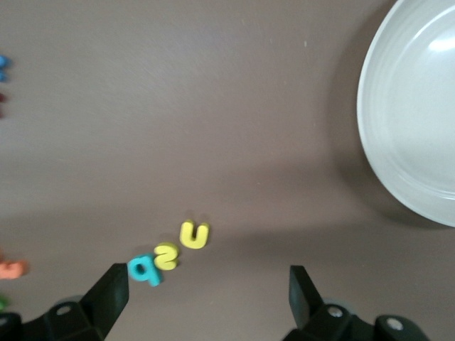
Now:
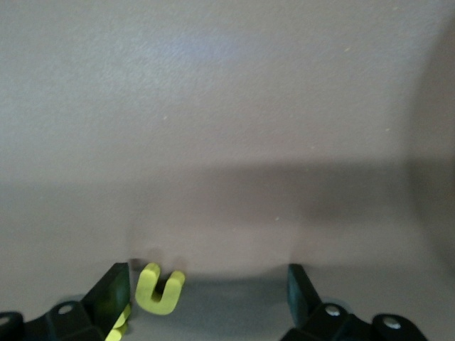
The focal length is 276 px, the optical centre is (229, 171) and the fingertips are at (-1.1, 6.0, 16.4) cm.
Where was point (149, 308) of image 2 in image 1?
[190, 245]
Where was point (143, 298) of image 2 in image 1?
[185, 239]
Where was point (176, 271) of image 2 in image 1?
[203, 222]
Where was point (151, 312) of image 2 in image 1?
[191, 247]
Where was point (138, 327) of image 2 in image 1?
[184, 261]
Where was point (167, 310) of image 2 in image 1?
[200, 244]
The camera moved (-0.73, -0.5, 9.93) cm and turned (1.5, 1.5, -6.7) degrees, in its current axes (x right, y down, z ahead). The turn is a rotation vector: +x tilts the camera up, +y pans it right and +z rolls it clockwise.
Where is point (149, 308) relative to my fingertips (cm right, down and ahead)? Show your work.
Same point in image 1: (190, 245)
Lens distortion: small
With the camera's turn undone = (190, 245) rotated by (-1.5, -1.5, 6.7) degrees = (173, 248)
Shift in y = 248 - 308 = -60 px
Pixels from centre = 248 - 171 = 77 px
Depth = (focal length * move down - pixels from centre * move ahead) / shift = (276 * (-0.5) - 77 * 9.93) / (-60) = (-138 - 764.61) / (-60) = -902.61 / (-60) = 15.0 cm
Right of the camera = (x - centre x) * depth / focal length = (149 - 229) * 15.0 / 276 = -4.3 cm
Down from the camera = (y - centre y) * depth / focal length = (308 - 171) * 15.0 / 276 = 7.4 cm
From the fingertips = (right, down, depth) - fingertips = (-4.3, 7.4, 15.0) - (-1.1, 6.0, 16.4) = (-3.2, 1.4, -1.4) cm
Between the fingers? maybe
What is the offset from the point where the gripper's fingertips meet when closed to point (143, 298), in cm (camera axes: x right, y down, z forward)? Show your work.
Same point in image 1: (185, 239)
Lens distortion: small
With the camera's turn undone = (185, 239) rotated by (-1.5, -1.5, 6.7) degrees = (169, 241)
Shift in y = 241 - 298 = -57 px
Pixels from centre = 241 - 171 = 70 px
Depth = (focal length * move down - pixels from centre * move ahead) / shift = (276 * (-0.5) - 70 * 9.93) / (-57) = (-138 - 695.1) / (-57) = -833.1 / (-57) = 14.6 cm
Right of the camera = (x - centre x) * depth / focal length = (143 - 229) * 14.6 / 276 = -4.5 cm
Down from the camera = (y - centre y) * depth / focal length = (298 - 171) * 14.6 / 276 = 6.7 cm
From the fingertips = (right, down, depth) - fingertips = (-4.5, 6.7, 14.6) - (-1.1, 6.0, 16.4) = (-3.4, 0.7, -1.8) cm
Between the fingers? maybe
